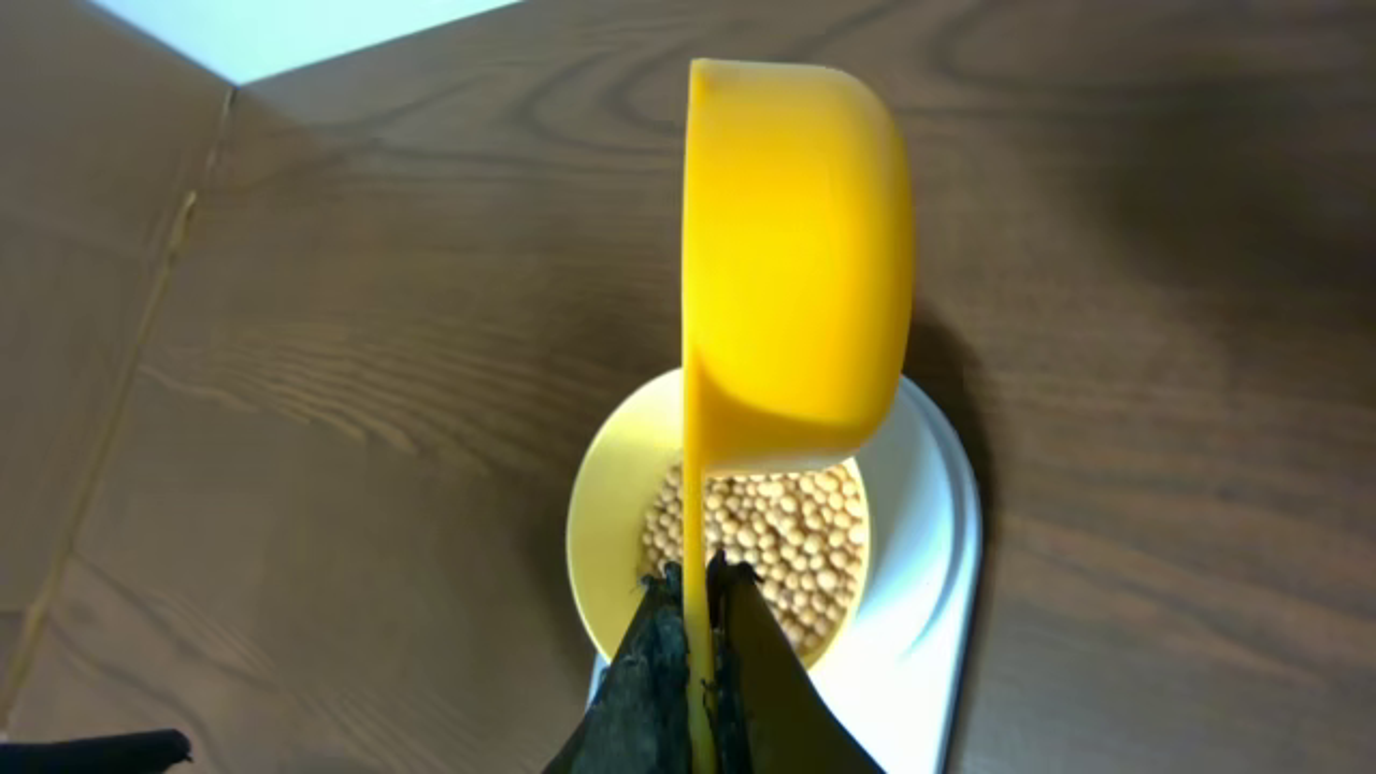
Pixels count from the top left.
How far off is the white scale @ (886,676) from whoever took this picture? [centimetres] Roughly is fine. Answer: I'd say 25 centimetres.
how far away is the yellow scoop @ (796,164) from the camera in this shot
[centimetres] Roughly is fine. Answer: About 9 centimetres.
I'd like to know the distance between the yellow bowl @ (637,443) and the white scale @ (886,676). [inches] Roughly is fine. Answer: I'd say 5 inches.
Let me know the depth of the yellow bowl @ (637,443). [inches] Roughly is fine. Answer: 11 inches from the camera.
